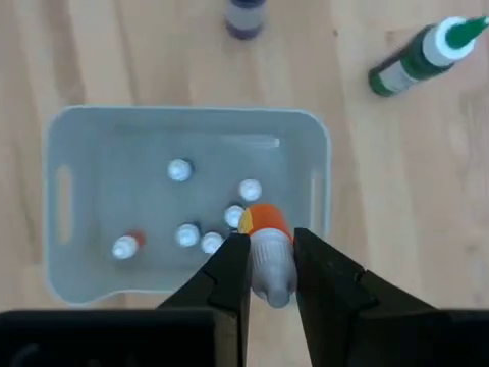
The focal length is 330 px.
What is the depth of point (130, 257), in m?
0.30
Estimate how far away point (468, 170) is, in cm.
31.2
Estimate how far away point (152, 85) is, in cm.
30.0
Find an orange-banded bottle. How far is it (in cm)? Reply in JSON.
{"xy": [263, 224], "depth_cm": 11.3}
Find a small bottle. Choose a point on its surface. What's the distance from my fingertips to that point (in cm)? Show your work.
Where the fingertips would meet: at (270, 241), depth ≈ 10.9 cm
Small bottle: at (442, 45), depth ≈ 21.2 cm
Forward = object depth - fingertip depth = 21.2 - 10.9 = 10.3 cm
Right of the fingertips ≈ 12.2 cm
Down from the fingertips ≈ -10.9 cm
Total distance = √(forward² + right² + down²) = √(10.3² + 12.2² + (-10.9)²) = 19.3 cm
